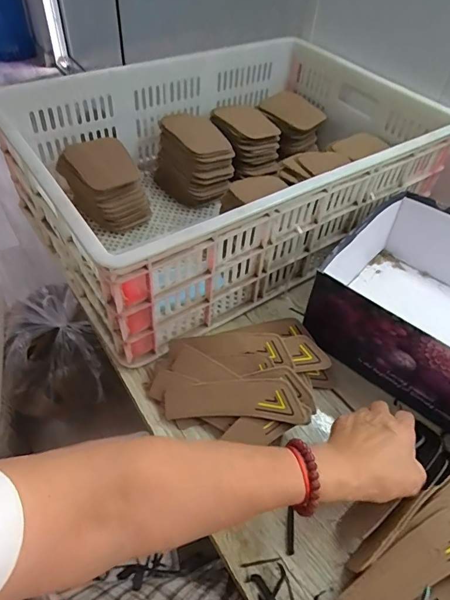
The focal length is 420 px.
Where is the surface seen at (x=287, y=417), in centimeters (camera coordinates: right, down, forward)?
(6.8, 12.7, 45.7)

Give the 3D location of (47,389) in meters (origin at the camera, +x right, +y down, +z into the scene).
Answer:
(-0.391, 0.197, 0.923)

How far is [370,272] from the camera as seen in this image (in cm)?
68.2

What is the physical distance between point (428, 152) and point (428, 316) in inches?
9.78

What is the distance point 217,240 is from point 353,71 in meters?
0.55

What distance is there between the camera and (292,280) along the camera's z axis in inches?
25.39

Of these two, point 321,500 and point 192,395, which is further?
point 192,395

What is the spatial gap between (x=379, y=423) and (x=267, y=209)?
0.828 feet

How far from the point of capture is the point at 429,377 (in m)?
0.47

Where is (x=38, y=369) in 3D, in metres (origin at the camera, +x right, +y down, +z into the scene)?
(-0.383, 0.143, 0.863)

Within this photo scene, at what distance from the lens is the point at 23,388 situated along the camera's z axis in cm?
90.5

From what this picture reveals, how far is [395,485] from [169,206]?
582 millimetres

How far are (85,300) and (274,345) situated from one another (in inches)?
10.96

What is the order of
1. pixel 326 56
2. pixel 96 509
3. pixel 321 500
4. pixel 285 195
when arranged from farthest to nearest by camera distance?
pixel 326 56, pixel 285 195, pixel 321 500, pixel 96 509

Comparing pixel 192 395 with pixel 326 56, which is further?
pixel 326 56

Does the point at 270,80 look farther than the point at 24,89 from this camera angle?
Yes

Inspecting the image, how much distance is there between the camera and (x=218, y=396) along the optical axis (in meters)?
0.48

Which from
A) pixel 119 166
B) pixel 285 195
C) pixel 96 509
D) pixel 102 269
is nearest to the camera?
pixel 96 509

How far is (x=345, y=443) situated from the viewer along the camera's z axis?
395mm

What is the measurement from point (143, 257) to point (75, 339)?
0.59 metres

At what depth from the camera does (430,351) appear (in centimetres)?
44.6

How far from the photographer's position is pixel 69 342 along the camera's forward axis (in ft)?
3.03

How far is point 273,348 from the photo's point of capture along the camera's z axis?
50.5cm
